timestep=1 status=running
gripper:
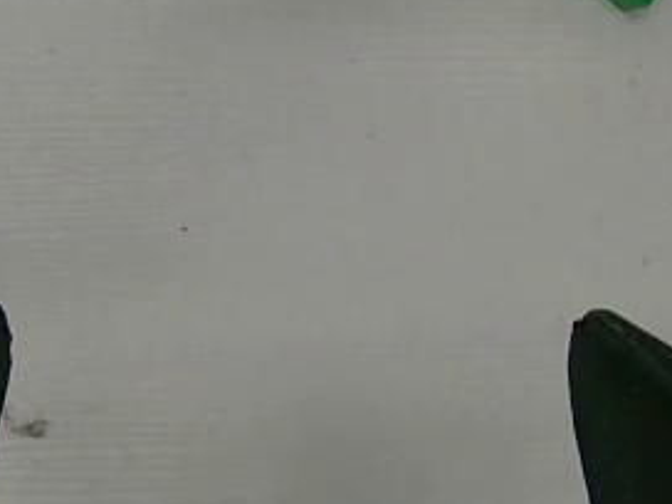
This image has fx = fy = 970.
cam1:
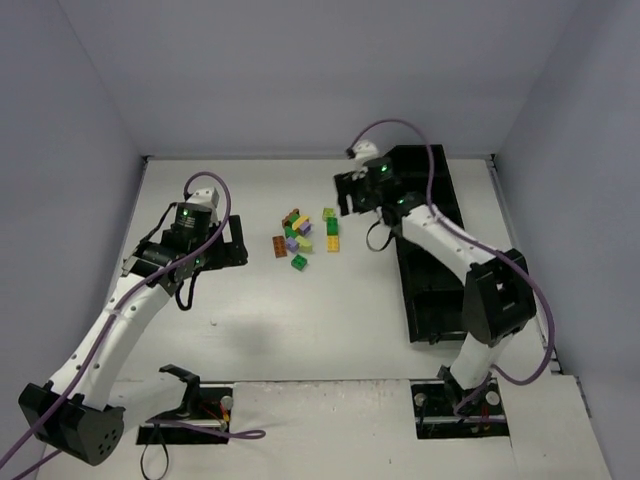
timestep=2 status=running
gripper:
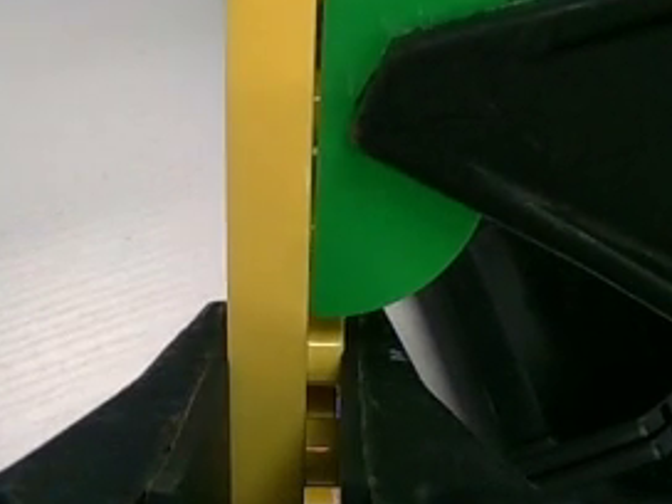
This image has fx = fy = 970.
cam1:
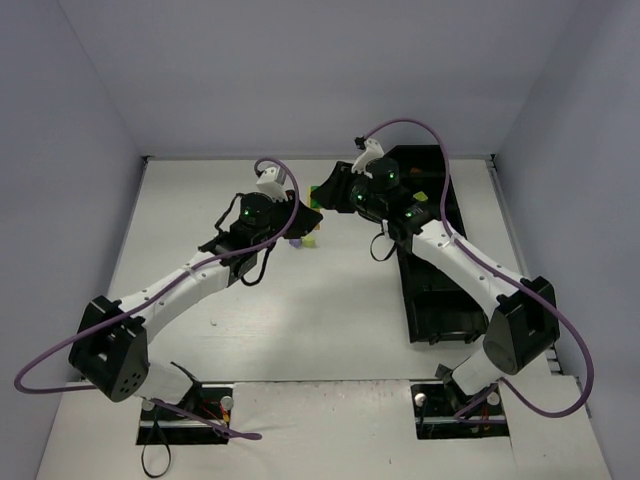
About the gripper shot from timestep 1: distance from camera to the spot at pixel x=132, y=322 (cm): 33.5
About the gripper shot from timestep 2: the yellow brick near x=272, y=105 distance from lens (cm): 10.5
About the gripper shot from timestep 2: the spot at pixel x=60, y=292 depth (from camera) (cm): 35.3
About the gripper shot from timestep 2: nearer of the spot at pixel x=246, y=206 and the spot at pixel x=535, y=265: spot at pixel x=246, y=206
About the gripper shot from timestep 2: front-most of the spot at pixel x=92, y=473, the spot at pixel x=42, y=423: spot at pixel x=92, y=473
